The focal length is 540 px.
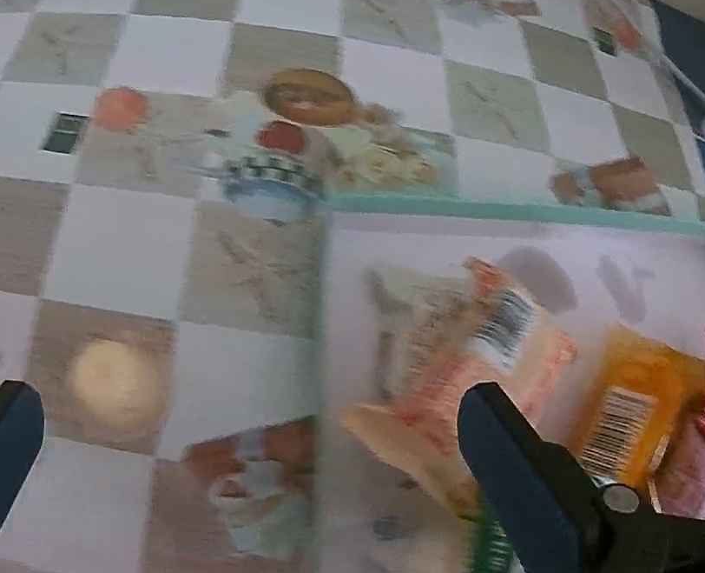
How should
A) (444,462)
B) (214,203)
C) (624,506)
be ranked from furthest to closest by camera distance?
(214,203)
(444,462)
(624,506)

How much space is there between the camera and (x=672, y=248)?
305 millimetres

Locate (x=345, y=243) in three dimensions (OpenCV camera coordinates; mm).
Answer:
(-3, -20, 253)

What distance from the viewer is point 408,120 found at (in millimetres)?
292

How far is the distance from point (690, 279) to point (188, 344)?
310mm

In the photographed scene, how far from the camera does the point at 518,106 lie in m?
0.315

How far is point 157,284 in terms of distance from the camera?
0.232 m

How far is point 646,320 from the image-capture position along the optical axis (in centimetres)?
28.5

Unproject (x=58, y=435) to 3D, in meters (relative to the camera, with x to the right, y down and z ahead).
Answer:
(-0.124, 0.068, 0.200)

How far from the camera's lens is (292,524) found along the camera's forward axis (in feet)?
0.699

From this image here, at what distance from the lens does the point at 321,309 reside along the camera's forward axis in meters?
0.237

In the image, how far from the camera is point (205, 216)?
248 mm

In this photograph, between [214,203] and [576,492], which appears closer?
[576,492]

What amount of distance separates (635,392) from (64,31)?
372mm

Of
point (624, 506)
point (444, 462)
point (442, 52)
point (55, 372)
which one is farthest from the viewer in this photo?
point (442, 52)

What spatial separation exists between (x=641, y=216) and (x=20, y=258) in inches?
13.03

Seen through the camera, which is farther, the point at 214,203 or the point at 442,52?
the point at 442,52

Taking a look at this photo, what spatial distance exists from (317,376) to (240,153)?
0.119 meters

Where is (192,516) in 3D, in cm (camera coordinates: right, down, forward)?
(-6.3, 9.9, 20.5)

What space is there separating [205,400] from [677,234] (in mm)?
290

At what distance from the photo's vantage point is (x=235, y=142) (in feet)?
0.866

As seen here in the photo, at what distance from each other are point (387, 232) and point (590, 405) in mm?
134
